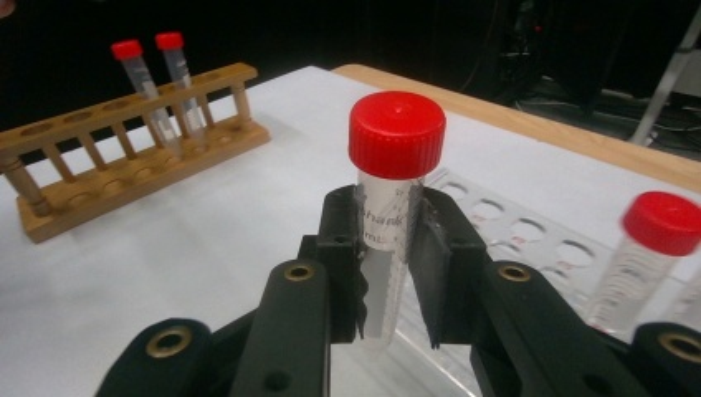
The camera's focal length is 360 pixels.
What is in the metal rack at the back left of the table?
The rack is wooden; it holds two capped tubes.
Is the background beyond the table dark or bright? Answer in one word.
Dark
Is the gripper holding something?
Yes, it is.
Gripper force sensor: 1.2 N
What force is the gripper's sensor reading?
The gripper force sensor reads 1.2 N.
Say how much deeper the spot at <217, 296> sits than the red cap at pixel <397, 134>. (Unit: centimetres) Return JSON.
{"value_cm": 19.6}
